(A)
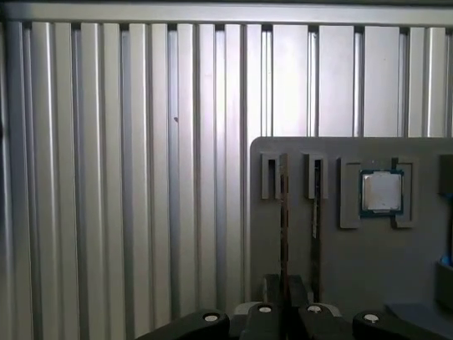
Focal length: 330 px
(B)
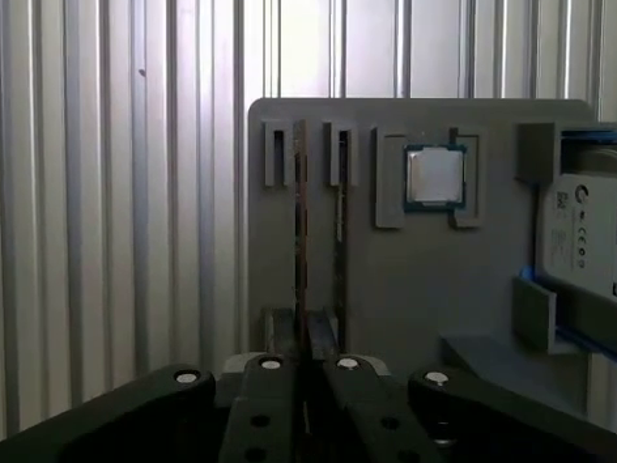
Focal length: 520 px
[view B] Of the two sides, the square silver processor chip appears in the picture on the right.
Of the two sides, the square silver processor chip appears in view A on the right.
